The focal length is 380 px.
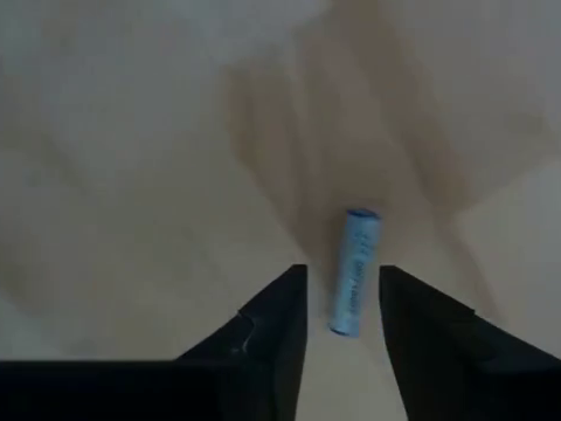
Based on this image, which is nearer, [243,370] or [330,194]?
[243,370]

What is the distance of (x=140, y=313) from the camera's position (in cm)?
13.6

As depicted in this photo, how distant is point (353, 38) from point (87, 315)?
12.7 centimetres

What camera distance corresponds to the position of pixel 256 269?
0.13m

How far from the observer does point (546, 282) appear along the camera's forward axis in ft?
0.44

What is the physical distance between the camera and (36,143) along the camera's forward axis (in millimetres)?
121

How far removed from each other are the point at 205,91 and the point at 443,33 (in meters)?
0.07

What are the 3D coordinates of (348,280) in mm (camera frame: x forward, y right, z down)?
(128, 23, 24)

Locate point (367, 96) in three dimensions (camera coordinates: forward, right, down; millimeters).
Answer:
(117, 27, -35)

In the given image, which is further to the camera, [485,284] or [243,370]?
[485,284]

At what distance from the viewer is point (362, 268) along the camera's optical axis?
12.8cm

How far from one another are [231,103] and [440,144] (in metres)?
0.07

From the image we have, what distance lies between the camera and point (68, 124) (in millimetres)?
120

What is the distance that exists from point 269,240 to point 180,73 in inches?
2.31

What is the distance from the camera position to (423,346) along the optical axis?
0.07 meters

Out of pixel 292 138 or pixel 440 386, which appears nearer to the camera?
pixel 440 386

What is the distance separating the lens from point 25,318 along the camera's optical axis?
137 mm

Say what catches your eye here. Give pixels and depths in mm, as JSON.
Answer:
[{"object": "pale silvery-blue battery", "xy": [353, 273], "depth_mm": 127}]
